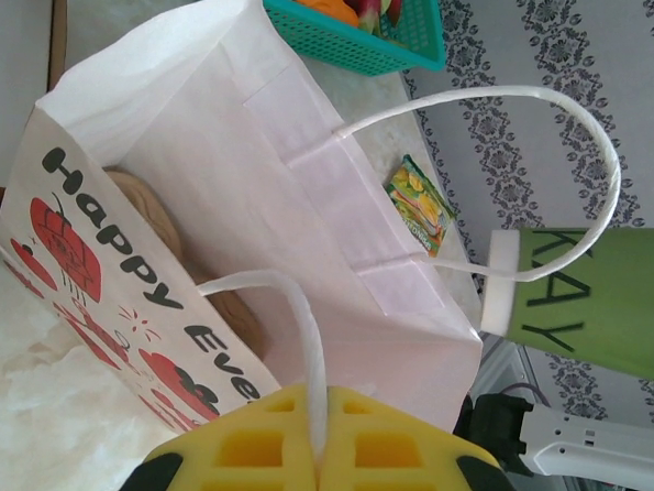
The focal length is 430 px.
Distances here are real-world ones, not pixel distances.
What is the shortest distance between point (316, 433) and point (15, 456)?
347 millimetres

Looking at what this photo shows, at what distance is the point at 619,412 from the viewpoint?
73.1cm

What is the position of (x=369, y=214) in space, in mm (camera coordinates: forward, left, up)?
(229, -22, 16)

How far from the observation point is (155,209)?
1.146ft

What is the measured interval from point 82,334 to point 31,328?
1.95 inches

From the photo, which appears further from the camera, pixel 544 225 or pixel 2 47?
pixel 544 225

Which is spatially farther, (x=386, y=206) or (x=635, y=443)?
(x=635, y=443)

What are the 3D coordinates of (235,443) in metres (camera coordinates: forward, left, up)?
(0.071, 0.015, -0.033)

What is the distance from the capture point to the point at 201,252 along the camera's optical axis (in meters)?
0.36

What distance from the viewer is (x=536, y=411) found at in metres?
0.48

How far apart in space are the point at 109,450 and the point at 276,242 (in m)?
0.23

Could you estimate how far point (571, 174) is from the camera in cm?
66.5

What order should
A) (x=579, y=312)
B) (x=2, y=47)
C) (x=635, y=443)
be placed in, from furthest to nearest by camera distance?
(x=635, y=443) > (x=2, y=47) > (x=579, y=312)

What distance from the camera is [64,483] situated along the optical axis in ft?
1.05

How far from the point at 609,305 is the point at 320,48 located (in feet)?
1.49

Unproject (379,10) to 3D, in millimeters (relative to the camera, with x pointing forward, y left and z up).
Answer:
(567, -69, 307)

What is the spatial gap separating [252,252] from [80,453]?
0.702 feet

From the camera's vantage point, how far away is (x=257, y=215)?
0.907 feet

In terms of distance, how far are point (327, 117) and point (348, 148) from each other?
0.02 metres

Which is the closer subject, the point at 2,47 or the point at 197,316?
the point at 197,316

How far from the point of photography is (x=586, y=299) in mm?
212

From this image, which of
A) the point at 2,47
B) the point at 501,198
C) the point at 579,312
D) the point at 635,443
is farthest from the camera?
the point at 501,198

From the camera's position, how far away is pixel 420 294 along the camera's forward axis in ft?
0.79
